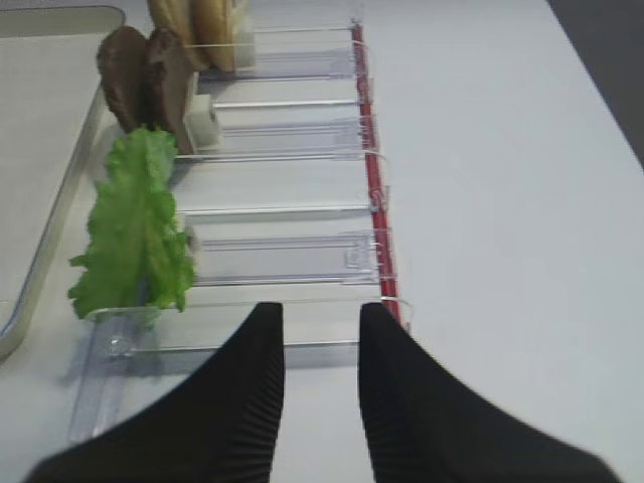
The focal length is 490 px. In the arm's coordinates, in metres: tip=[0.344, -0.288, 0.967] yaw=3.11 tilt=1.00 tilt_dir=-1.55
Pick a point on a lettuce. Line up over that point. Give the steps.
Lettuce: pixel (137, 244)
Going straight down, the gripper lands at: (346, 458)
Offset right in the picture ≈ -0.109 m
Offset up in the picture ≈ 0.098 m
Picture right, in the arm's axes = (cos(yaw), sin(yaw)) = (cos(3.11), sin(3.11)) = (-1.000, 0.032)
Picture up, in the arm's axes = (-sin(yaw), cos(yaw)) = (-0.032, -1.000)
Move = offset right · picture right + offset up · picture up = -0.109 · (-1.000, 0.032) + 0.098 · (-0.032, -1.000) = (0.106, -0.101) m
New position = tip + move = (0.344, -0.288) + (0.106, -0.101) = (0.450, -0.389) m
Distance to move = √(0.106² + (-0.101)²) = 0.146 m
Lined up before moving (within 0.02 m)? 0.146 ≥ 0.02, so no
